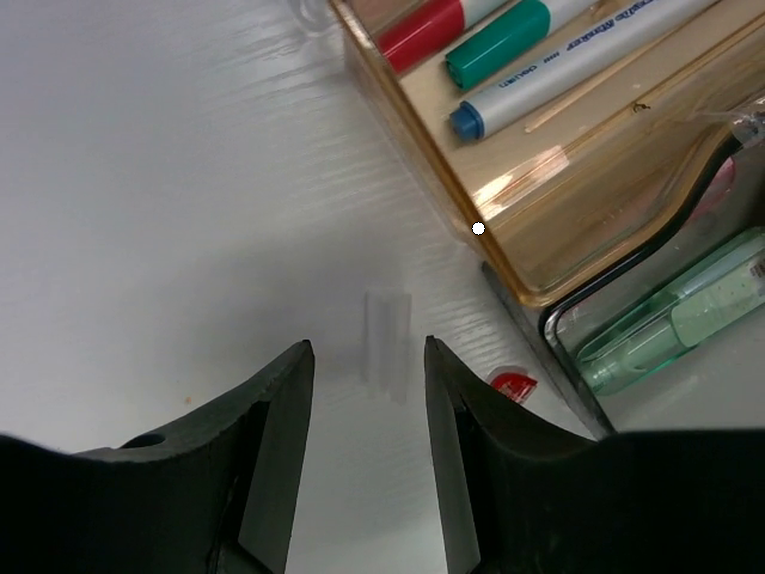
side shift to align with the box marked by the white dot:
Right: 2.5 centimetres.
